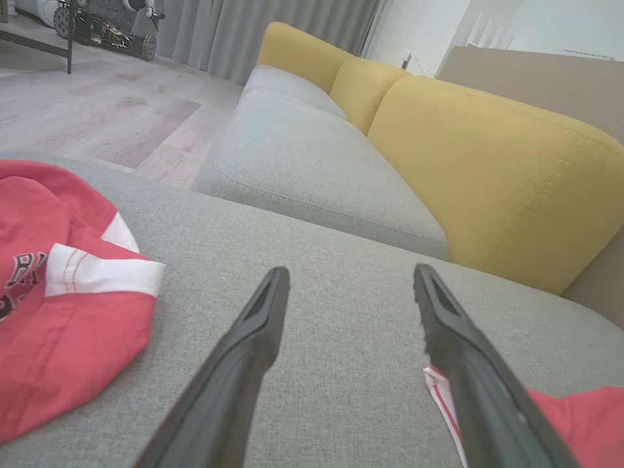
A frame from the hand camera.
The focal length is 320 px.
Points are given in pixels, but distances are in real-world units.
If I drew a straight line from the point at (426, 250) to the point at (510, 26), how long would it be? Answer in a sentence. The Euclidean distance from the point at (426, 250) to the point at (510, 26) measures 1.650 meters.
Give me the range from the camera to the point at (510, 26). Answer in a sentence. Seen from the camera, the point at (510, 26) lies at a depth of 1.574 meters.
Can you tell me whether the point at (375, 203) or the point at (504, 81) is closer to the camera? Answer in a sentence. Of the point at (504, 81) and the point at (375, 203), the one nearer the lens is the point at (375, 203).
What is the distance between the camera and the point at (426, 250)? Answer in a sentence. The photo places the point at (426, 250) at a depth of 0.681 meters.
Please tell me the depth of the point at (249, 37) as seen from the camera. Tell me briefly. The depth of the point at (249, 37) is 3.226 meters.
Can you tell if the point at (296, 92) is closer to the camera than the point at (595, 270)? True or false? false
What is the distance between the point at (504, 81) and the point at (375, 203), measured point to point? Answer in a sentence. The segment joining the point at (504, 81) and the point at (375, 203) has a length of 0.983 meters.
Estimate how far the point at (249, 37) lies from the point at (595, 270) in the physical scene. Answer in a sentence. The real-world distance between the point at (595, 270) and the point at (249, 37) is approximately 3.483 meters.
